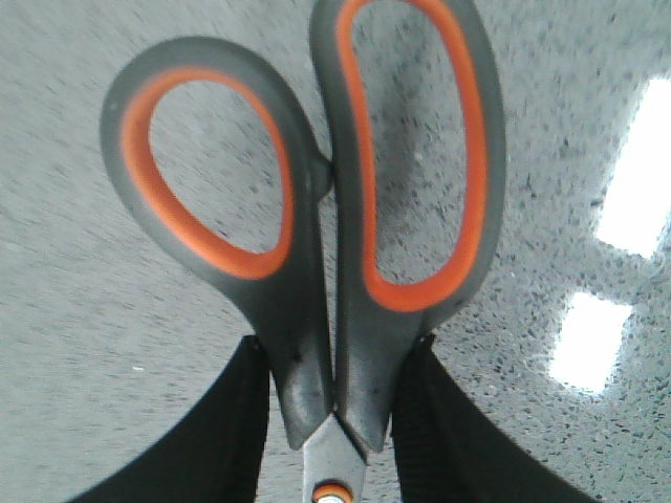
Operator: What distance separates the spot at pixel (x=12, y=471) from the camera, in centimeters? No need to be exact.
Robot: about 33 cm
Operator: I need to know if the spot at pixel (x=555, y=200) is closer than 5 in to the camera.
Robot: no
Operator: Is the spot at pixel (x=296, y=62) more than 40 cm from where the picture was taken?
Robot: no
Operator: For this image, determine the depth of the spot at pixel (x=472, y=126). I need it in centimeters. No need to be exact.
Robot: about 11 cm
